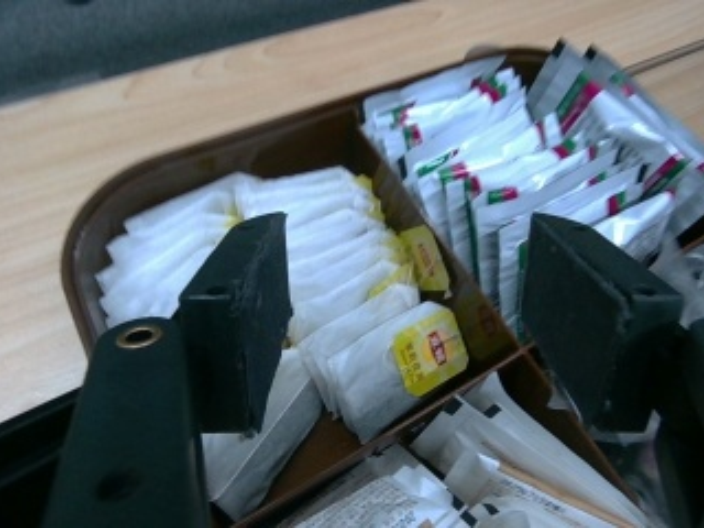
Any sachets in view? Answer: yes
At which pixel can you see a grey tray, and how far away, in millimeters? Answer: I can't tell, because I don't see any grey tray.
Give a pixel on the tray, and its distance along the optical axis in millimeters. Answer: <89, 236>, 171 mm
